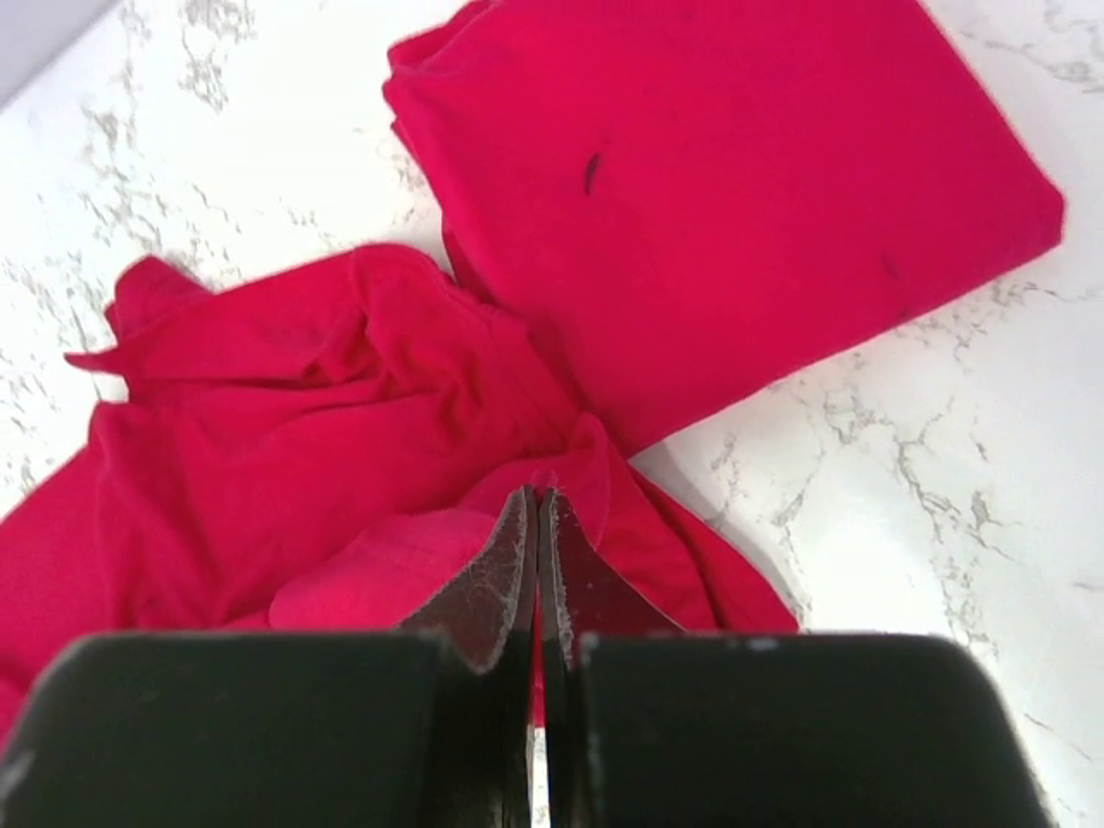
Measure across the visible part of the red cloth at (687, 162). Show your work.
Actual size ≈ 20.9 cm
Edge pixels: (457, 273), (944, 40)
Apparent size = √((944 − 457)² + (273 − 40)²) = 540 px
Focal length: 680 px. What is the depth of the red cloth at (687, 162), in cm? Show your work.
Distance from the camera = focal length × actual size / apparent size = 680 × 20.9 / 540 = 26.3 cm
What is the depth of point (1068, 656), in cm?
22.9
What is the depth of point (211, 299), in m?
0.363
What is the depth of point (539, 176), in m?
0.285
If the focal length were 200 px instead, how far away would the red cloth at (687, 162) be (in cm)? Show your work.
Distance from the camera = focal length × actual size / apparent size = 200 × 20.9 / 540 = 7.7 cm
